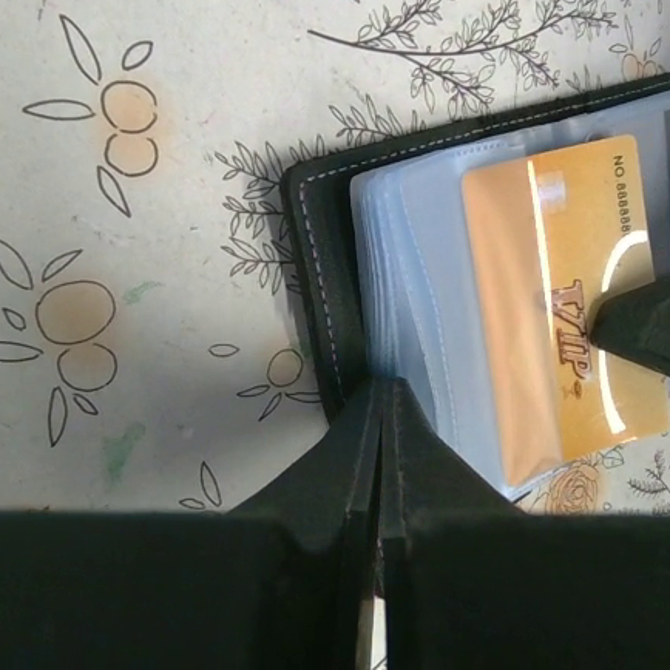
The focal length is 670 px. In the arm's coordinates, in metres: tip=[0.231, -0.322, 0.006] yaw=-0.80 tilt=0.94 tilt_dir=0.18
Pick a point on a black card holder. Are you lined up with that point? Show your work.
Black card holder: pixel (315, 179)
Spot straight below the gripper: (369, 384)
Offset right in the image ≈ -0.017 m
Offset up in the image ≈ 0.046 m
Image right, in the arm's axes = (cos(yaw), sin(yaw)) = (cos(-0.80), sin(-0.80)) = (0.697, -0.717)
Image up, in the arm's axes = (-sin(yaw), cos(yaw)) = (0.717, 0.697)
Move = offset right * image right + offset up * image up = -0.017 * (0.697, -0.717) + 0.046 * (0.717, 0.697) = (0.021, 0.044) m
New position = tip + move = (0.231, -0.322) + (0.021, 0.044) = (0.252, -0.278) m
Distance to move = sqrt(0.021^2 + 0.044^2) = 0.049 m
Lined up (within 0.02 m)? 0.049 >= 0.02, so no
